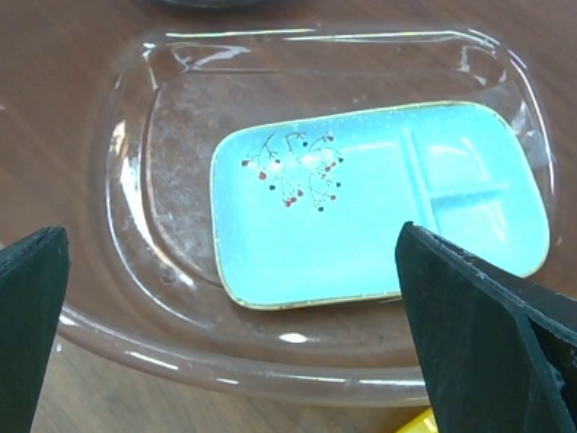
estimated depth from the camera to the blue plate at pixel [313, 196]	412 millimeters
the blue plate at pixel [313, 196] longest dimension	221 millimeters
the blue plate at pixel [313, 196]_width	135 millimeters
